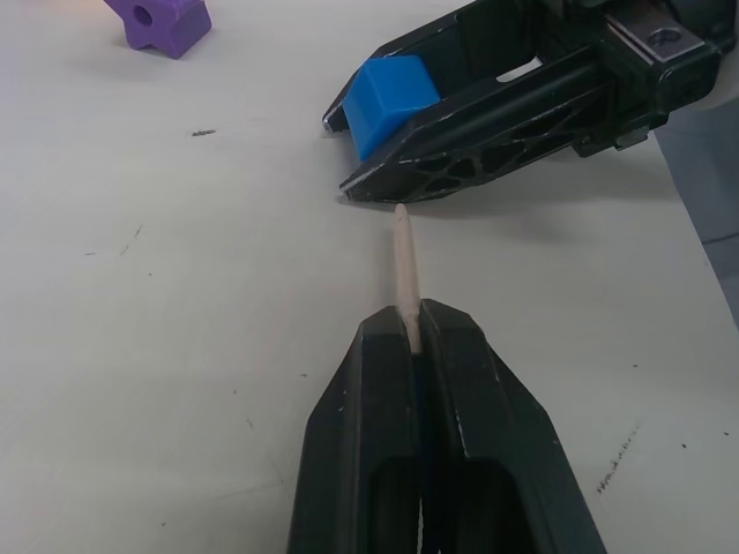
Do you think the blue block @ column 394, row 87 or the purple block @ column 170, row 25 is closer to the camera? The blue block
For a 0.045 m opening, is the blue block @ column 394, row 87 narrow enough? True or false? True
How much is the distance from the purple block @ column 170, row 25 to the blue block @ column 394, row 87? 10.3 cm
